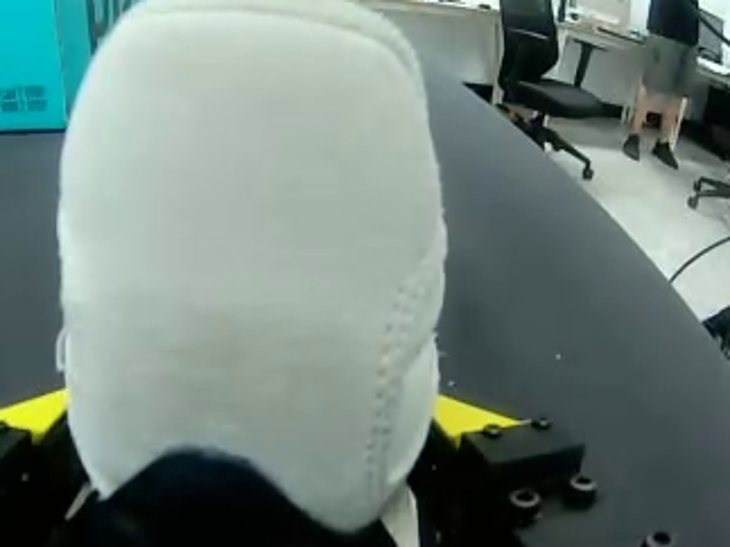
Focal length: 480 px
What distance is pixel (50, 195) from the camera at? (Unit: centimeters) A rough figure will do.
24 centimeters.
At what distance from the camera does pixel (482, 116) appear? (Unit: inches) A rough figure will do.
18 inches.
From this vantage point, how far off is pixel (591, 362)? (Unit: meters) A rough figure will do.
0.19 meters.
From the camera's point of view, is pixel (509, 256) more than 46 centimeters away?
No.
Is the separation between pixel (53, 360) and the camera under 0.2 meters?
Yes.
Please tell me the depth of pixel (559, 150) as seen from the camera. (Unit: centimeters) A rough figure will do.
257 centimeters.
